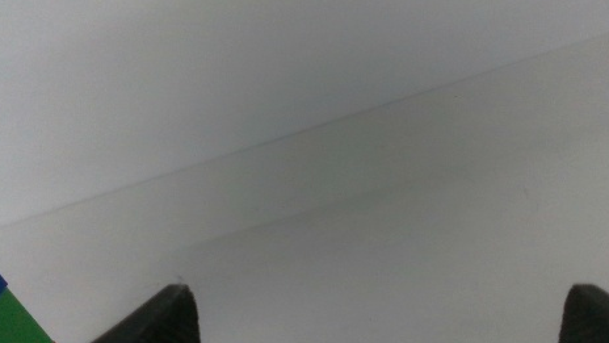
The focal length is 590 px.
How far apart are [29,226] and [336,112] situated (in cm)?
38.3

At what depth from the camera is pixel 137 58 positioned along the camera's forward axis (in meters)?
0.633

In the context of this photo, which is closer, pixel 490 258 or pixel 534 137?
pixel 490 258

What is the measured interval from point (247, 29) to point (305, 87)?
0.085m

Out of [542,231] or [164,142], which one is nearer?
[542,231]

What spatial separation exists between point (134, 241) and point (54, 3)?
252 mm

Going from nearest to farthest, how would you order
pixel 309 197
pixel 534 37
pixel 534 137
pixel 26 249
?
pixel 534 137 < pixel 309 197 < pixel 534 37 < pixel 26 249

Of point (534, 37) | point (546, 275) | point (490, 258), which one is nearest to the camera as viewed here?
point (546, 275)

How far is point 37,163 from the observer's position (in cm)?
70.1

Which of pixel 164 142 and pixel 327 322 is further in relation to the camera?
pixel 164 142

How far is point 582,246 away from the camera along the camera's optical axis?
35.6 centimetres

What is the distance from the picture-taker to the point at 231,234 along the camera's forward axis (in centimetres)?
52.5

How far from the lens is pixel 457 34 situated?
1.997 feet

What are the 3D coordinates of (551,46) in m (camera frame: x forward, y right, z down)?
(0.612, 0.260, -0.131)

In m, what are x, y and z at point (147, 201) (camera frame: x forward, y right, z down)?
(0.652, -0.169, 0.033)

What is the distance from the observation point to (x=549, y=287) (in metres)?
0.338

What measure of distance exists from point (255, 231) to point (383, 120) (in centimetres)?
19.3

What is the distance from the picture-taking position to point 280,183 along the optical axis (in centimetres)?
57.3

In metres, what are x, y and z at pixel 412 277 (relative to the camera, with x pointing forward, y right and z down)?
(0.387, 0.071, 0.070)

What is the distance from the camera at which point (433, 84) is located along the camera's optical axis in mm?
635

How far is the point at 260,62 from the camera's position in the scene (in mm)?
632

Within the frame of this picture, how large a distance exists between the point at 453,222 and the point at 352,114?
0.260 m

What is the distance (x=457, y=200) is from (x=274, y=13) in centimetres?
28.4
